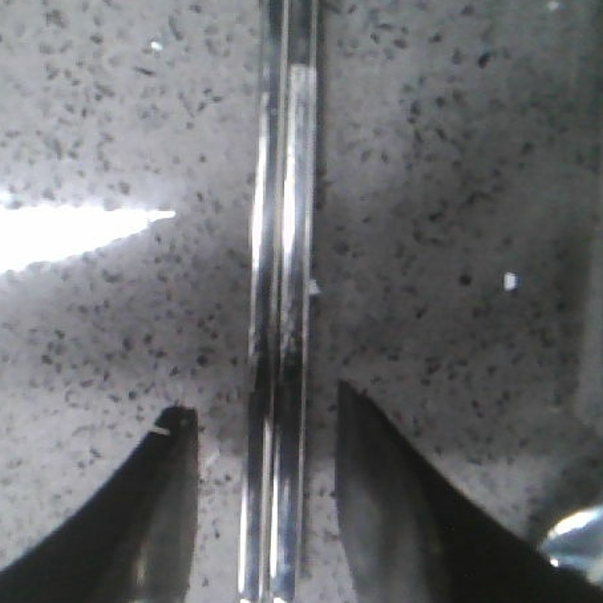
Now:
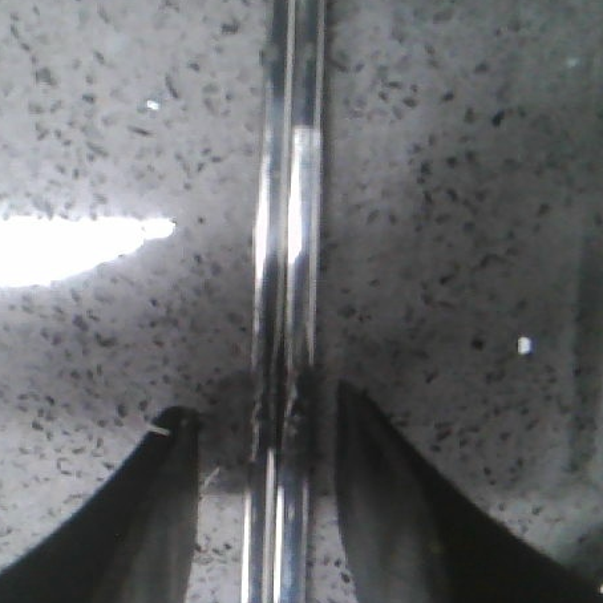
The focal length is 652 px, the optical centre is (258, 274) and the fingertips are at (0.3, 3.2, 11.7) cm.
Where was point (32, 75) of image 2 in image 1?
[43, 16]
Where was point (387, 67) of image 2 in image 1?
[378, 9]
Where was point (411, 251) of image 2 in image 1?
[401, 189]
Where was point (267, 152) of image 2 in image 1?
[265, 89]
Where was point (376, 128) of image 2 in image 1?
[368, 68]
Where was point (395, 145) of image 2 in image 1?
[386, 85]
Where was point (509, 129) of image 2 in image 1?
[494, 69]
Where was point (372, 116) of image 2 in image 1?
[364, 57]
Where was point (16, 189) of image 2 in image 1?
[27, 128]
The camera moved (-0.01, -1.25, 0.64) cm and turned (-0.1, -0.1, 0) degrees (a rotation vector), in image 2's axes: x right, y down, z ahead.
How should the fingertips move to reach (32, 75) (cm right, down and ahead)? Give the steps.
Match in image 1: (43, 16)
Lens distortion: small
With the camera's turn undone = (43, 16) rotated by (0.1, 0.1, 0) degrees = (44, 15)
Parallax in y = 15 - 75 = -60 px
Pixels from centre = 15 - 274 = -259 px
Depth = (focal length * move down - pixels from centre * move ahead) / parallax = (652 * (-1.25) - (-259) * 0.64) / (-60) = (-815 - (-165.76)) / (-60) = -649.24 / (-60) = 10.8 cm
Right of the camera = (x - centre x) * depth / focal length = (32 - 258) * 10.8 / 652 = -3.7 cm
Down from the camera = (y - centre y) * depth / focal length = (75 - 274) * 10.8 / 652 = -3.3 cm
From the fingertips = (right, down, depth) - fingertips = (-3.7, -3.3, 10.8) - (0.3, 3.2, 11.7) = (-4.0, -6.5, -0.9) cm
If I closed now, would that point be between the fingertips? no
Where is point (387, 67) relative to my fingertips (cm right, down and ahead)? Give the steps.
Match in image 1: (378, 9)
Lens distortion: small
With the camera's turn undone = (378, 9) rotated by (0.1, 0.1, 0) degrees = (379, 8)
Parallax in y = 8 - 67 = -59 px
Pixels from centre = 8 - 274 = -266 px
Depth = (focal length * move down - pixels from centre * move ahead) / parallax = (652 * (-1.25) - (-266) * 0.64) / (-59) = (-815 - (-170.24)) / (-59) = -644.76 / (-59) = 10.9 cm
Right of the camera = (x - centre x) * depth / focal length = (387 - 258) * 10.9 / 652 = 2.2 cm
Down from the camera = (y - centre y) * depth / focal length = (67 - 274) * 10.9 / 652 = -3.5 cm
From the fingertips = (right, down, depth) - fingertips = (2.2, -3.5, 10.9) - (0.3, 3.2, 11.7) = (1.9, -6.7, -0.8) cm
If I closed now, would that point be between the fingertips? no
